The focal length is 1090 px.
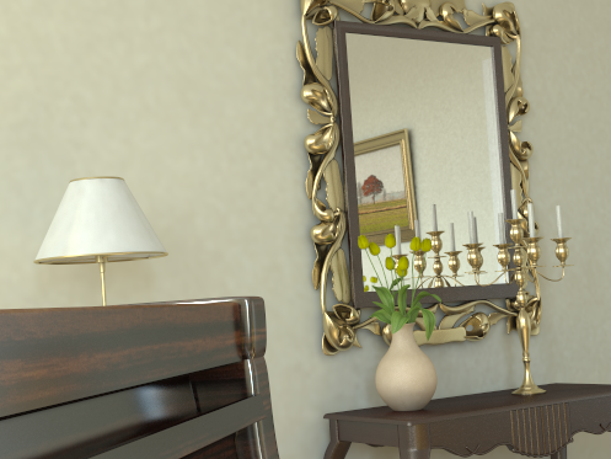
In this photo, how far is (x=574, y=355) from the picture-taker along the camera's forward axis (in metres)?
4.57

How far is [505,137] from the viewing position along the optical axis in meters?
4.39

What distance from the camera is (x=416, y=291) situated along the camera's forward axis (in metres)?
4.06

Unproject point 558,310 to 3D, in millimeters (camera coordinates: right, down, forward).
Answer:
(1055, 339, 4547)

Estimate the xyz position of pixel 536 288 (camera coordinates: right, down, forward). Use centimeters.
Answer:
(94, 24, 443)

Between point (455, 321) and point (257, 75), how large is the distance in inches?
47.8

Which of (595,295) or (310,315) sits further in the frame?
(595,295)

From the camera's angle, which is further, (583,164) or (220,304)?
(583,164)

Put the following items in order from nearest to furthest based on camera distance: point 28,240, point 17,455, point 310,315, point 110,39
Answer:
1. point 17,455
2. point 28,240
3. point 110,39
4. point 310,315

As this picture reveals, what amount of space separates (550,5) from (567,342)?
56.4 inches

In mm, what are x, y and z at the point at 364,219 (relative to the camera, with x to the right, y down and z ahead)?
(214, -35, 3973)

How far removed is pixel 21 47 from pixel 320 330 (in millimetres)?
1402

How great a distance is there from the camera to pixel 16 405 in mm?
491

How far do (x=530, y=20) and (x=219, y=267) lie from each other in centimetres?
185

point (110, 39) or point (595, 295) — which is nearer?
point (110, 39)

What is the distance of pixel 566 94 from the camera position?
469 cm

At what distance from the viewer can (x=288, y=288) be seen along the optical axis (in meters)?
3.82

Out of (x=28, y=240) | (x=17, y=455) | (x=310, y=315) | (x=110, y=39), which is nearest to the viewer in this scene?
(x=17, y=455)

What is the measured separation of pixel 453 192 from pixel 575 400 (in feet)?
3.05

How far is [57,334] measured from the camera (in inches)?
21.3

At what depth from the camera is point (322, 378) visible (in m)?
3.86

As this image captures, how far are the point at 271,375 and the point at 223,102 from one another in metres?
0.95

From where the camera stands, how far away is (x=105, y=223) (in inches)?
117
